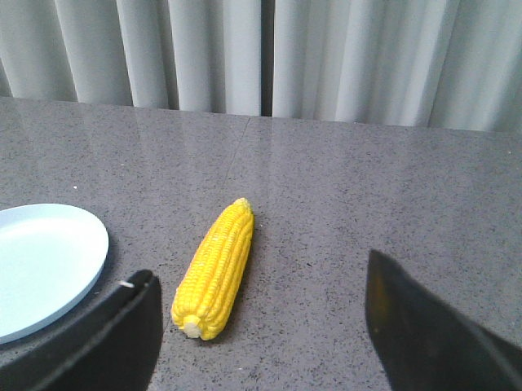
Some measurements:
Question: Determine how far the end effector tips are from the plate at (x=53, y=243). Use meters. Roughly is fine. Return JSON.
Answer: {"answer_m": 0.40}

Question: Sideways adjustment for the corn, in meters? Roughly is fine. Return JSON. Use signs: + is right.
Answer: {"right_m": -0.05}

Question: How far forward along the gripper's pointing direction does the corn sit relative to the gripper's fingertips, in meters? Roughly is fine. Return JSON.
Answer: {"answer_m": 0.18}

